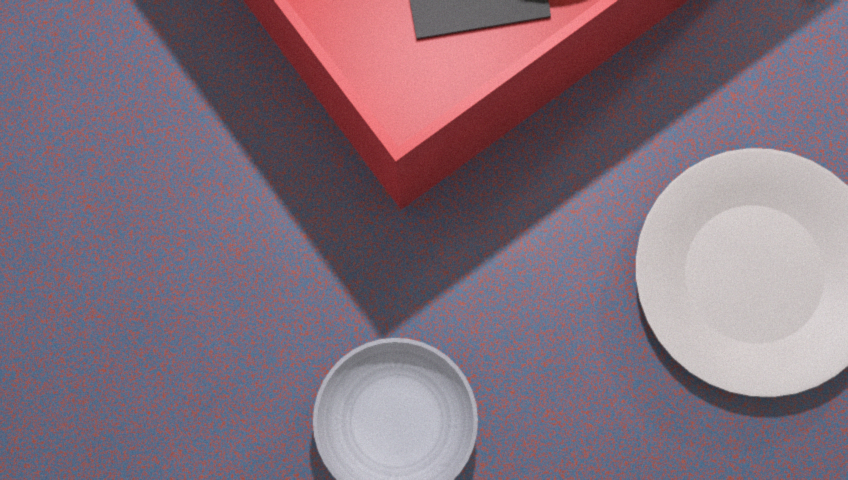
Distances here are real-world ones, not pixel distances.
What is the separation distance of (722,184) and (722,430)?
0.595ft

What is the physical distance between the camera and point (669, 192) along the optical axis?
0.955 metres

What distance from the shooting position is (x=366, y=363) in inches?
37.07

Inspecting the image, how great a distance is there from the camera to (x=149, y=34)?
99.8 cm

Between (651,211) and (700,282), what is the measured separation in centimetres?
6.6

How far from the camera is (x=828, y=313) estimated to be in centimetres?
95.5

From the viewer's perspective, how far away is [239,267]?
0.969m

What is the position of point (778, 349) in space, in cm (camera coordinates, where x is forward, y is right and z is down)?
(95.2, 26.0, 8.0)

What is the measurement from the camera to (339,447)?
93.4 centimetres

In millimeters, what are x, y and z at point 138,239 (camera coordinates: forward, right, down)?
(973, -214, 0)

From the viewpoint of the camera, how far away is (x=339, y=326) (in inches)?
37.89

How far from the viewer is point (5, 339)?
96.1cm

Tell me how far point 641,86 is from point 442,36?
0.514 ft

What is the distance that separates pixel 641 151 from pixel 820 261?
0.509ft
